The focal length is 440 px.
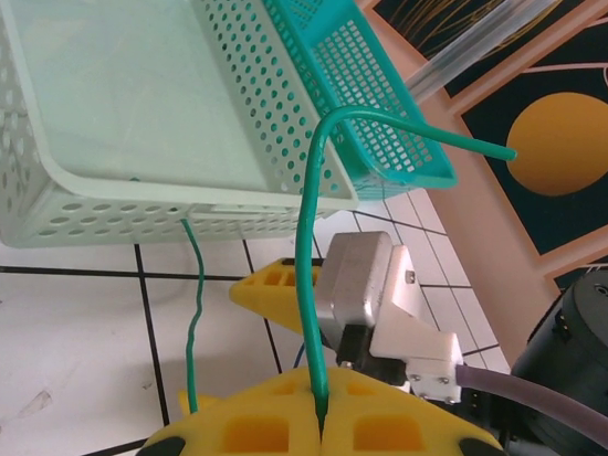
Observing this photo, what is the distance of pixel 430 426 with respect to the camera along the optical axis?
0.219 ft

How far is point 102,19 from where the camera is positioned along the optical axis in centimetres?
38.0

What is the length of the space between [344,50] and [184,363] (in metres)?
0.538

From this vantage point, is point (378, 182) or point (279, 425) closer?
point (279, 425)

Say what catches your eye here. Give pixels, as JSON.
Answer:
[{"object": "teal basket", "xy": [375, 130]}, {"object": "thin green cable", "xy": [305, 239]}]

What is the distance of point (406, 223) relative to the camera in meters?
0.652

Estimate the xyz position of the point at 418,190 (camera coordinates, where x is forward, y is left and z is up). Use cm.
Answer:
(77.0, -20.3, 6.7)

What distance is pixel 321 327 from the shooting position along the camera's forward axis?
0.163 m

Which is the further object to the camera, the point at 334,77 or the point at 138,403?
the point at 334,77

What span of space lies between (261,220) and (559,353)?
221mm

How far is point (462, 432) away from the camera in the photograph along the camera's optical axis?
6.5 cm

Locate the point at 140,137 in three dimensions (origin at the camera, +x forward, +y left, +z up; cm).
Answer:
(34.4, 12.7, 7.1)

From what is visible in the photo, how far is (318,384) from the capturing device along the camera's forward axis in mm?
79

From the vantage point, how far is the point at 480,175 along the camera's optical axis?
80.1cm

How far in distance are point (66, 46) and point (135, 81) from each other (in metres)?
0.054

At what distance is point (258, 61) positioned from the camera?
17.64 inches

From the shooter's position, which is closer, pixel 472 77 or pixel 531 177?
pixel 531 177

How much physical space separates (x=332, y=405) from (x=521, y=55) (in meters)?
0.877
